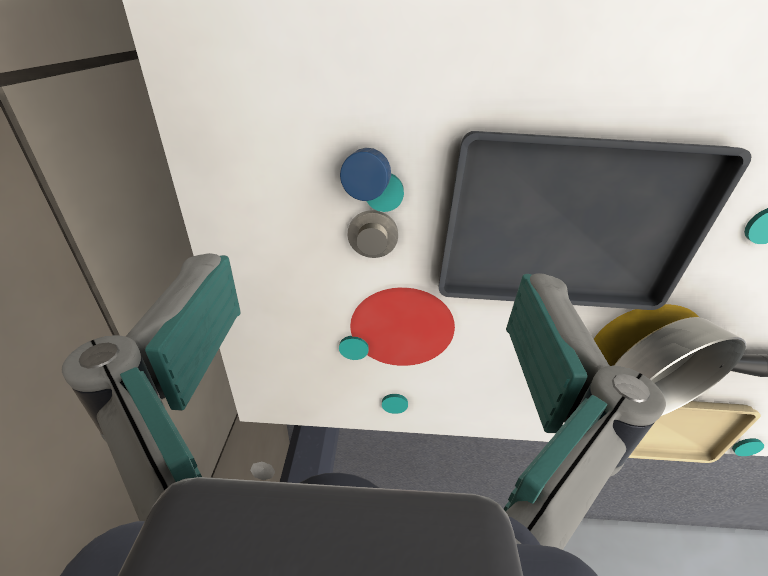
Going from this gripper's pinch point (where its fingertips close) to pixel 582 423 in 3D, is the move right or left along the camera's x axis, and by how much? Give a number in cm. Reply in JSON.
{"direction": "right", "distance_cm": 4.5}

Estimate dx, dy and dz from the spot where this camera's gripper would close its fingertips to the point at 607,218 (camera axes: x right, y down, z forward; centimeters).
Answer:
(18.7, -5.9, 18.5)

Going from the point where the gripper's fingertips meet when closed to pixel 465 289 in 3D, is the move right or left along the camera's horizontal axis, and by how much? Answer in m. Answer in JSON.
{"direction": "right", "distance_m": 0.078}

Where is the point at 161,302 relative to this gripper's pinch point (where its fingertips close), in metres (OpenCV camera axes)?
(-0.058, 0.003, -0.029)

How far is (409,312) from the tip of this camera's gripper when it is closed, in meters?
0.257

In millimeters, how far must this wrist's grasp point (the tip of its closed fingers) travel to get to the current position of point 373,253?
203

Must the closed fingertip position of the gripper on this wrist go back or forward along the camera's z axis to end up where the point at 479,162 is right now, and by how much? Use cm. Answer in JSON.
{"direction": "forward", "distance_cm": 16.3}

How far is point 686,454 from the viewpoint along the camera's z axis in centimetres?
50.2

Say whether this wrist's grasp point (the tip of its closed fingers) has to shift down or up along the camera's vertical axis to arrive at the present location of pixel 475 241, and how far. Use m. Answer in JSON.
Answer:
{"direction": "up", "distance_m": 0.042}

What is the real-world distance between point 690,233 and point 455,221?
0.637 ft

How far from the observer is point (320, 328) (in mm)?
411

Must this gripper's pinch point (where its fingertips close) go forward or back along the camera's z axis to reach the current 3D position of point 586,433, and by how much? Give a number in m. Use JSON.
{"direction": "back", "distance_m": 0.055}

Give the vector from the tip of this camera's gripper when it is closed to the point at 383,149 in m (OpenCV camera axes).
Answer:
(0.003, -0.108, 0.163)

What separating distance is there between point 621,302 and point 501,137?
196 millimetres

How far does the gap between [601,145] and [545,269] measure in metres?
0.115

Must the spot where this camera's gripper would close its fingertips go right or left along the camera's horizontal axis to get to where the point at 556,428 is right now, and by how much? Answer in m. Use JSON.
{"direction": "right", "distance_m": 0.050}

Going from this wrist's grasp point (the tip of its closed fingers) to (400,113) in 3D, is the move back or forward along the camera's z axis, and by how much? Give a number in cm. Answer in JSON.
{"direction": "forward", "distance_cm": 14.8}

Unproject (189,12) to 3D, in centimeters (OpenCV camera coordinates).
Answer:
(-12.6, -17.9, 25.4)

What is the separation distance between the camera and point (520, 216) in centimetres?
32.4

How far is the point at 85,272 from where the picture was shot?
1.769 ft
